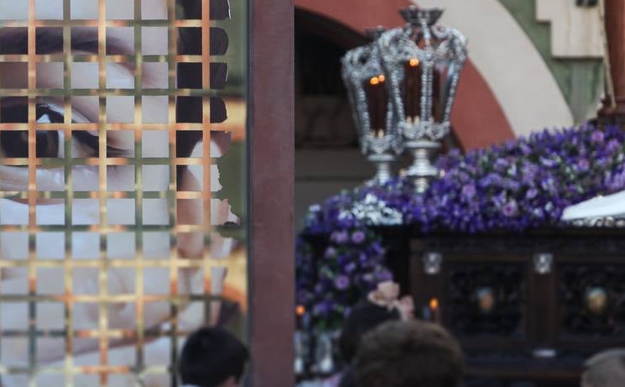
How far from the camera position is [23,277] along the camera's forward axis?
12.7 metres

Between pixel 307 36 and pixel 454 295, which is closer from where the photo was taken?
pixel 454 295

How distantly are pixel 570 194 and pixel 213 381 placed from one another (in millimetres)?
9933

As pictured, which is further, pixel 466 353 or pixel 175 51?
pixel 466 353

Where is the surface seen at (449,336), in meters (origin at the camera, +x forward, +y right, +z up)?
(7.93, 0.25, -0.26)

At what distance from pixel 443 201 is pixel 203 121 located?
7.27 meters

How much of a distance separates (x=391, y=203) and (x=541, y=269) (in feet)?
2.60

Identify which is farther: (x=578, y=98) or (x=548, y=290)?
(x=578, y=98)

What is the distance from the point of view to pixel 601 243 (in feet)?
65.8

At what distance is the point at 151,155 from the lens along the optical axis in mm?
12796

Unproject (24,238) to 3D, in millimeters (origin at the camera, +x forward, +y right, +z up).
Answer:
(12727, -840, -132)

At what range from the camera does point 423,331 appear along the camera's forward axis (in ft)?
25.6

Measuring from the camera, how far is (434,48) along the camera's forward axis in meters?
22.8

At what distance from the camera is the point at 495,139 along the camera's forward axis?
28.5m

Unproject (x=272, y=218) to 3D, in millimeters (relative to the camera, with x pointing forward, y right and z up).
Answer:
(12526, -116, -72)

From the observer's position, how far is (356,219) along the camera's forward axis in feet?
66.9

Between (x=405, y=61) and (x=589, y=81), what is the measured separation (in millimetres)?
5904

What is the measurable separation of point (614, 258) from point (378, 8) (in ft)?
28.3

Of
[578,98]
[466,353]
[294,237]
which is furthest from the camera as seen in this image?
[578,98]

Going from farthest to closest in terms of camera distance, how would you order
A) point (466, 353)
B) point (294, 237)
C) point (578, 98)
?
point (578, 98) → point (466, 353) → point (294, 237)

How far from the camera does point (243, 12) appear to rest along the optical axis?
12603 millimetres

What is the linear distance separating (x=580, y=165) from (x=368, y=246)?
3.46 ft

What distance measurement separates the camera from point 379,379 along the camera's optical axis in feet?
25.3
